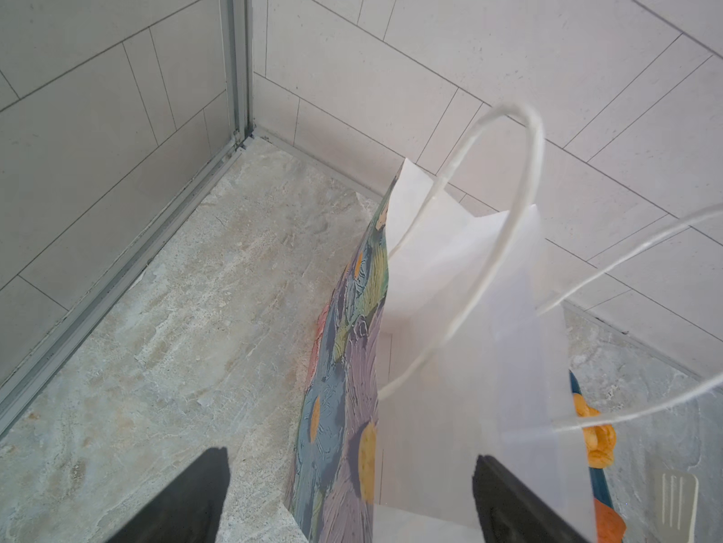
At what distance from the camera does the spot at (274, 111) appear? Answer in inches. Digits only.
20.9
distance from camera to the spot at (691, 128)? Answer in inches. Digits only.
14.5
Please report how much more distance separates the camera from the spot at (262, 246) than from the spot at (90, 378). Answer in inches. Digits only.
5.1
